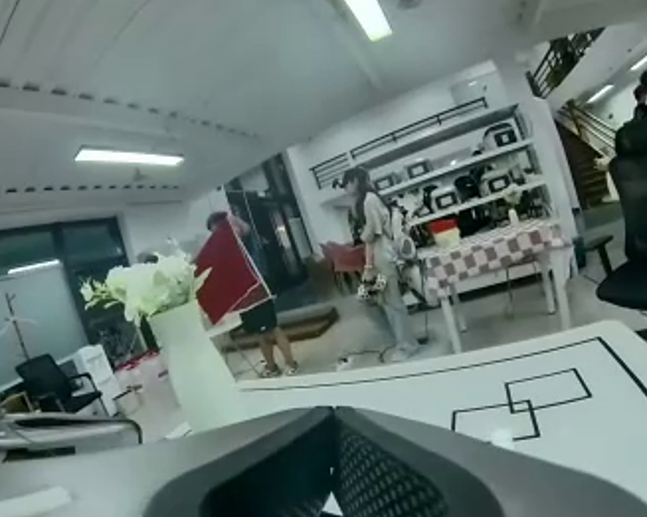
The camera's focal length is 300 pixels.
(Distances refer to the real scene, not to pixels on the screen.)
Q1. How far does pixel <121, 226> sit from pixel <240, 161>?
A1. 2.14 meters.

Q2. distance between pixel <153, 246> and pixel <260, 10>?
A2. 3.68 meters.

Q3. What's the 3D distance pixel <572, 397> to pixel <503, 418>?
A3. 0.09 meters.

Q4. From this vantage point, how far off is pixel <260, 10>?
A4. 1.91 meters.

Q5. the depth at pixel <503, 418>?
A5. 0.28 meters.

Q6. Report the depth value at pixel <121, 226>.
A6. 4.21 meters.

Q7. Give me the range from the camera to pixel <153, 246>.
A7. 4.35 meters.

